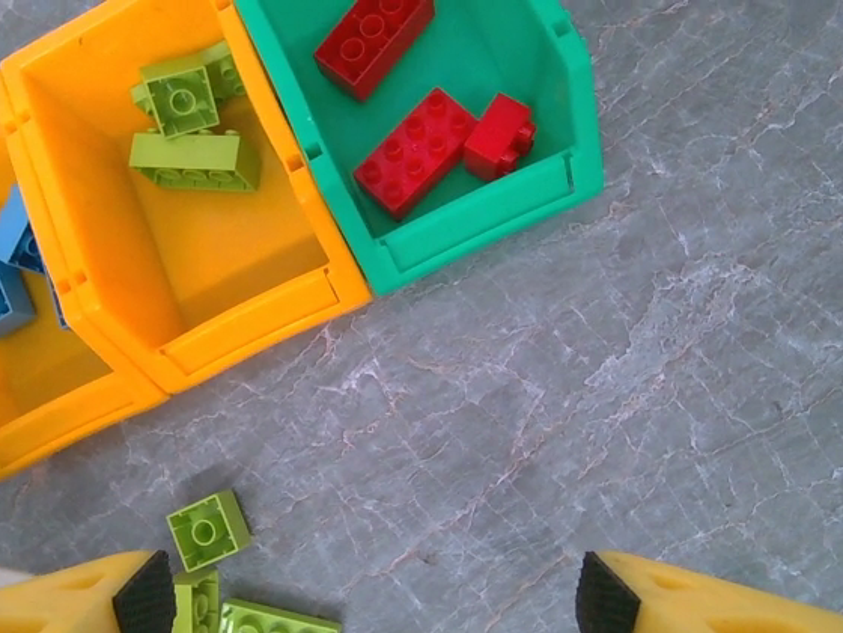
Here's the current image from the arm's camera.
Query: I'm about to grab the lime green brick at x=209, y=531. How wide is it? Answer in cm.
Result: Something like 3.7 cm.
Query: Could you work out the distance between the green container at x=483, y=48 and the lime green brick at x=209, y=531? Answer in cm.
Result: Approximately 30.2 cm.
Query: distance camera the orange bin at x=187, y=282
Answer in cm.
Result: It's roughly 34.2 cm from the lens.
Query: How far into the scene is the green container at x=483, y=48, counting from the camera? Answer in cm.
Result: It's about 32.1 cm away.
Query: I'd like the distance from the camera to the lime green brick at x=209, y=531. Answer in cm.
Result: I'd estimate 31.7 cm.
